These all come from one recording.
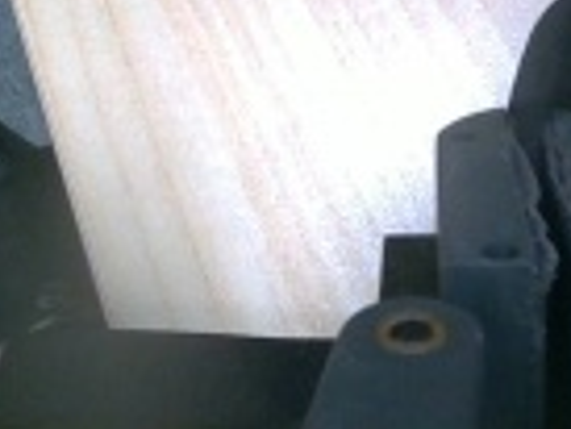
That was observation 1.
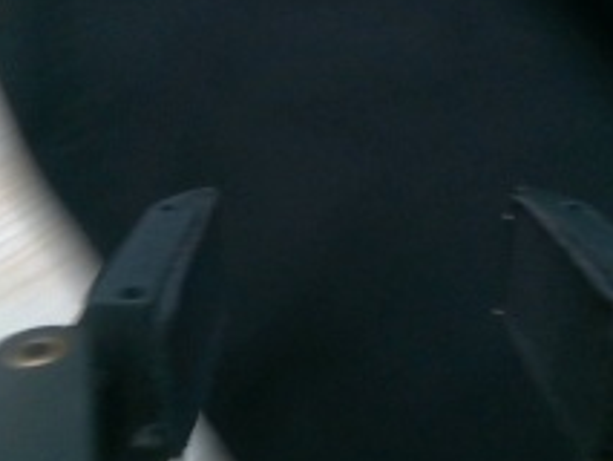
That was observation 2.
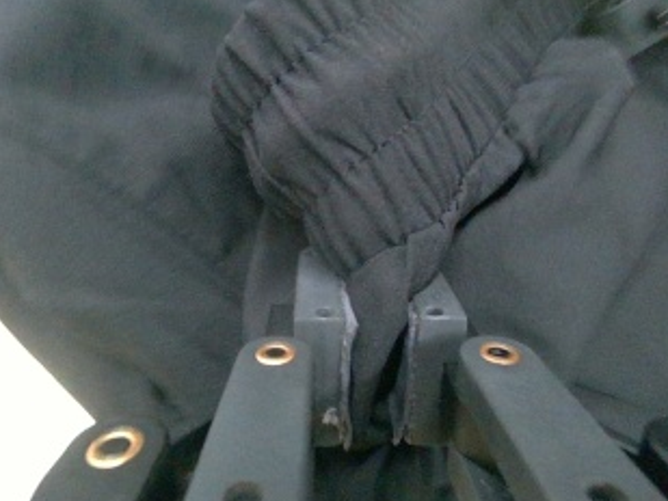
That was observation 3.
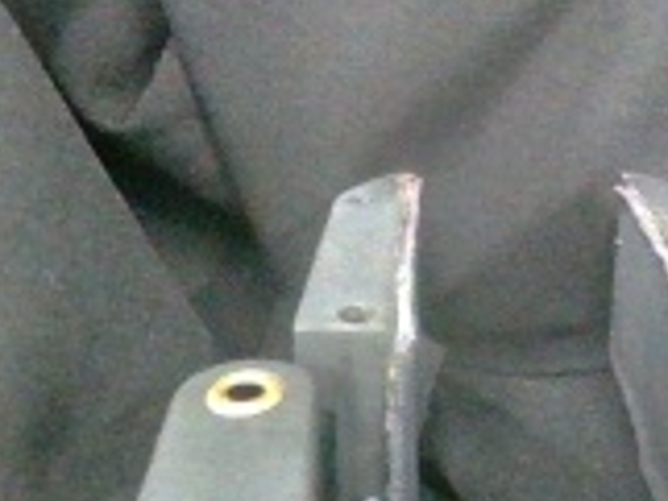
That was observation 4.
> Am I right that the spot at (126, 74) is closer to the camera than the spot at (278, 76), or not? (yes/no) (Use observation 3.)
no
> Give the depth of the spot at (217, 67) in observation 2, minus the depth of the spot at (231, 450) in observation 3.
0.129 m
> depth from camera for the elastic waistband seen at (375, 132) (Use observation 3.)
0.097 m
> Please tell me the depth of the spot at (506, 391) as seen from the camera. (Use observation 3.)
0.064 m
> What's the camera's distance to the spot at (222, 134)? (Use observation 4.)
0.146 m
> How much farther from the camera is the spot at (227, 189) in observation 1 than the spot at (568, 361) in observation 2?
0.048 m
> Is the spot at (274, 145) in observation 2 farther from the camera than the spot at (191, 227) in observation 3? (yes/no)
yes
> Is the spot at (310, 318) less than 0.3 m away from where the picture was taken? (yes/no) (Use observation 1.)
yes
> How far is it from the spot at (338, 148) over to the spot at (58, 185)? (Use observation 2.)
0.076 m
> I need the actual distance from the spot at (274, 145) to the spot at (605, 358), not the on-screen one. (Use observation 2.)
0.115 m
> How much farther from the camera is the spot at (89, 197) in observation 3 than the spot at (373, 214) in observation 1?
0.026 m
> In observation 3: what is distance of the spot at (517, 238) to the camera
0.131 m
